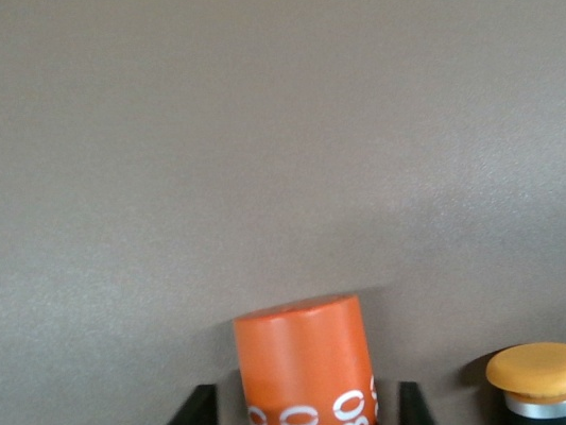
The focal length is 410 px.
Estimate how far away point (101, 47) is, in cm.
17.3
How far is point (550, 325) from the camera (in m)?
0.18
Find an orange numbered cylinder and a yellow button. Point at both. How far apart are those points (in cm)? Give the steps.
Orange numbered cylinder: pixel (304, 354), depth ≈ 13.1 cm
Yellow button: pixel (535, 370), depth ≈ 15.4 cm
Difference across the image ≈ 8.7 cm
Depth difference = 15.4 - 13.1 = 2.3 cm
Total distance = √(difference across the image² + depth difference²) = √(8.7² + 2.3²) = 9.0 cm
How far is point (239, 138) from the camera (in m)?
0.17
